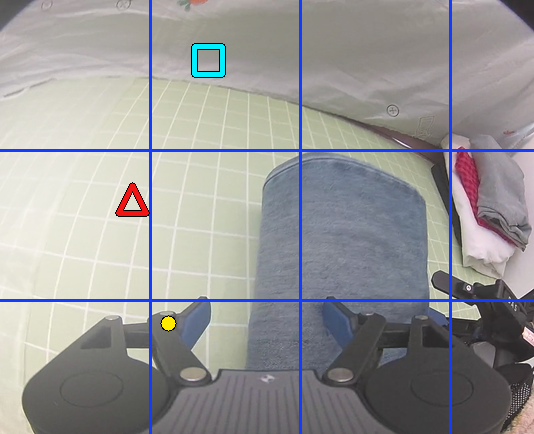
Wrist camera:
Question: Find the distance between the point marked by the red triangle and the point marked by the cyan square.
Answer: 33.9 centimetres

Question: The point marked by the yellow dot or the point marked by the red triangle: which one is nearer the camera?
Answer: the point marked by the yellow dot

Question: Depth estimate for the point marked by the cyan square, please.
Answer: 37.7 centimetres

